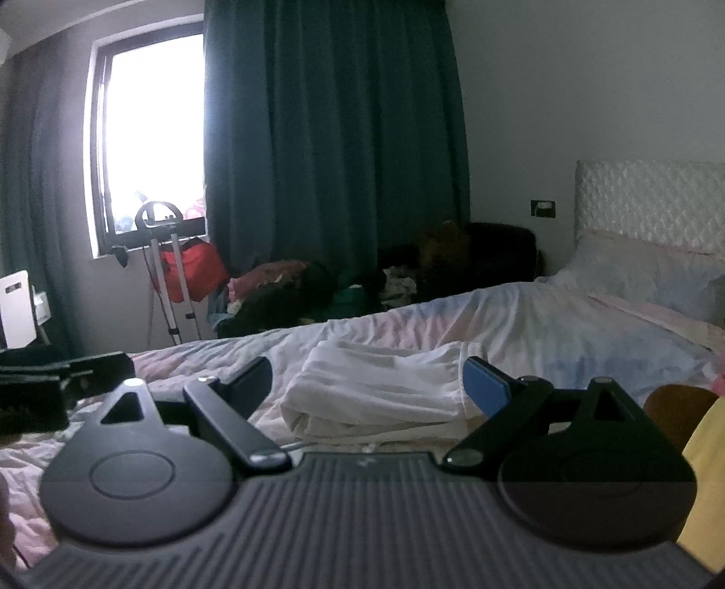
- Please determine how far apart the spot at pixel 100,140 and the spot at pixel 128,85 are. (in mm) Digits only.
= 392
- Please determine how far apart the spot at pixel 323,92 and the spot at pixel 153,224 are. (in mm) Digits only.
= 1168
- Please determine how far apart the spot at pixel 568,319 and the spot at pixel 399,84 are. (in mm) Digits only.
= 1673
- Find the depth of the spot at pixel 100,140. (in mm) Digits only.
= 1464
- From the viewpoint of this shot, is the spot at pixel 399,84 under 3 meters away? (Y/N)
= Y.
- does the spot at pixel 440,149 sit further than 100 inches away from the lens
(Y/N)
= N.
